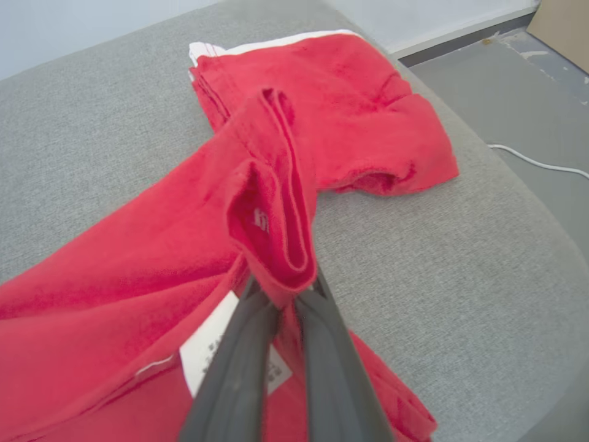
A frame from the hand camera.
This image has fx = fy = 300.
the grey cushion @ (486, 263) → the surface at (538, 145) length: 24.8 inches
the surface at (32, 148) range from camera: 9.4 inches
the grey cushion @ (486, 263) camera depth: 7.6 inches
measured depth of the surface at (588, 385): 17.7 inches
depth of the surface at (538, 145): 25.2 inches
the surface at (91, 188) range from camera: 8.5 inches
the surface at (335, 118) distance from viewpoint: 8.2 inches
